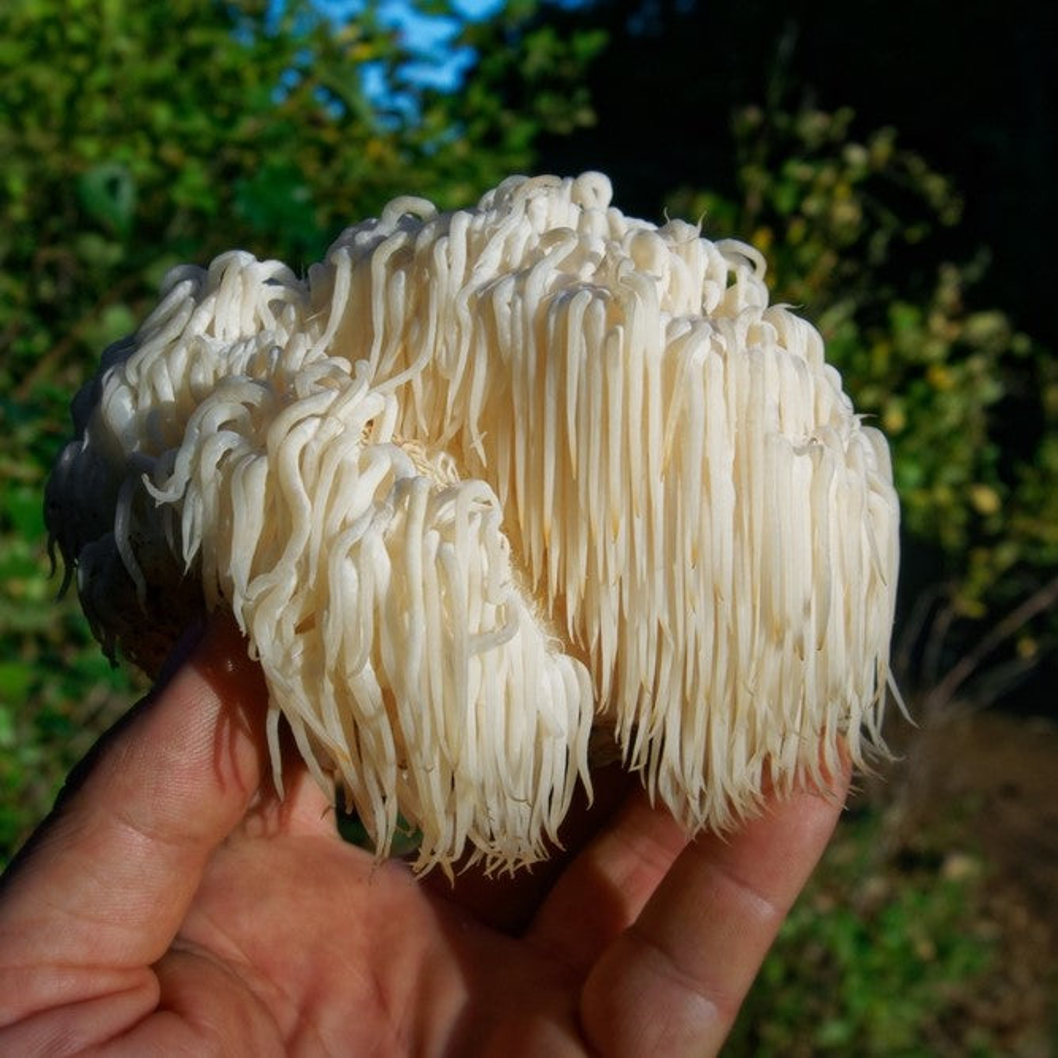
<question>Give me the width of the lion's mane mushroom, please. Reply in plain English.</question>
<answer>The lion's mane mushroom is approximately 11.5 centimeters in width.</answer>
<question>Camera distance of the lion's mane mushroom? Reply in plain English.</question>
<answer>In this image, the depth of the lion's mane mushroom is roughly 22.7 centimeters.</answer>
